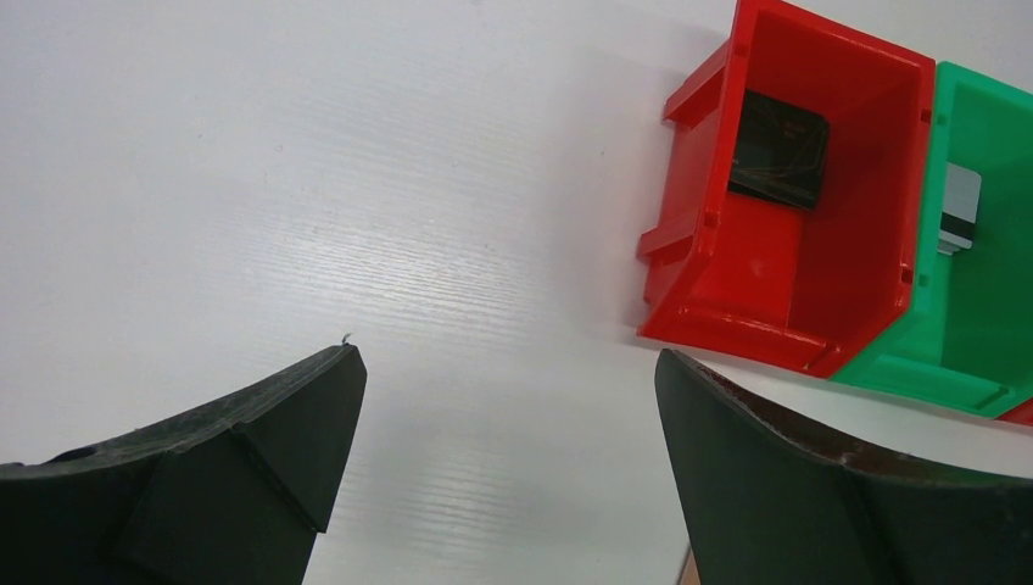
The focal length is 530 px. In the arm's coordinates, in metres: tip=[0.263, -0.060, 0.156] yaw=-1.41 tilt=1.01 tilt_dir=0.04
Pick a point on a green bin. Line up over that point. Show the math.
Green bin: pixel (934, 340)
Going straight down, the gripper lands at: (466, 356)
Gap right in the image ≈ 0.319 m
Gap up in the image ≈ 0.013 m
Image right, in the arm's axes = (cos(yaw), sin(yaw)) = (cos(-1.41), sin(-1.41)) = (0.160, -0.987)
Image up, in the arm's axes = (-sin(yaw), cos(yaw)) = (0.987, 0.160)
Move = gap right × image right + gap up × image up = 0.319 × (0.160, -0.987) + 0.013 × (0.987, 0.160) = (0.064, -0.313) m
Goal = tip + move = (0.263, -0.060) + (0.064, -0.313) = (0.327, -0.373) m
Length of the move = √(0.064² + (-0.313)²) = 0.319 m
Lined up to begin with (within 0.02 m)? 0.319 ≥ 0.02, so no
